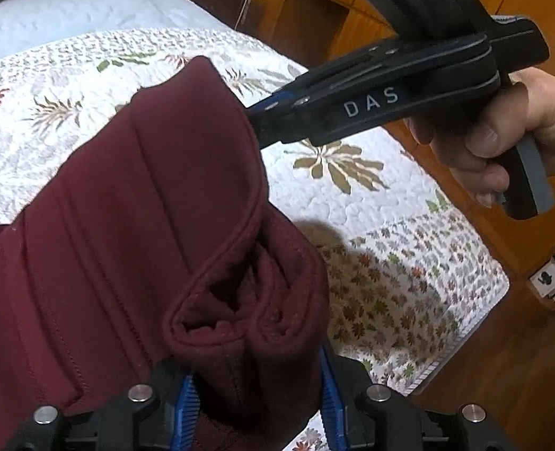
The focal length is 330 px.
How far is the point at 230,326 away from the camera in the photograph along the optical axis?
0.288 ft

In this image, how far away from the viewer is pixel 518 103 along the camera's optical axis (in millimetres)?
117

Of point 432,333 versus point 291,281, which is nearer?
point 291,281

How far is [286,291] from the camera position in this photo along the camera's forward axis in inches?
3.78

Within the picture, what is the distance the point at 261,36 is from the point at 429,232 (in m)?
2.155

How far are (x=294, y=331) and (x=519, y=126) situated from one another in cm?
14.3

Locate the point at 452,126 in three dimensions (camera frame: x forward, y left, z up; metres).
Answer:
(0.147, -0.093, 0.053)

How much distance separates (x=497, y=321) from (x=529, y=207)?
135.7 cm

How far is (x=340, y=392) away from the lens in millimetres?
79

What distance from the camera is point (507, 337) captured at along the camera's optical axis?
1095 mm

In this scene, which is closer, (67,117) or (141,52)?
(67,117)

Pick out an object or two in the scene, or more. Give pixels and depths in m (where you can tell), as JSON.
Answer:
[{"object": "pale blue sheet", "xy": [58, 14], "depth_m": 0.622}, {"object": "maroon pants", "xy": [89, 258]}]

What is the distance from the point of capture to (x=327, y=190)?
1.163 feet

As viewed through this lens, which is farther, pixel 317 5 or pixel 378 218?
pixel 317 5

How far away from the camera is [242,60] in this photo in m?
0.557

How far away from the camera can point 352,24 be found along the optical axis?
146.9 centimetres

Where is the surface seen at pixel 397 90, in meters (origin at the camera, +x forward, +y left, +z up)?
(0.107, -0.045, 0.050)

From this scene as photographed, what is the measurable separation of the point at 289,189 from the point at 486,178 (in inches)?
8.29
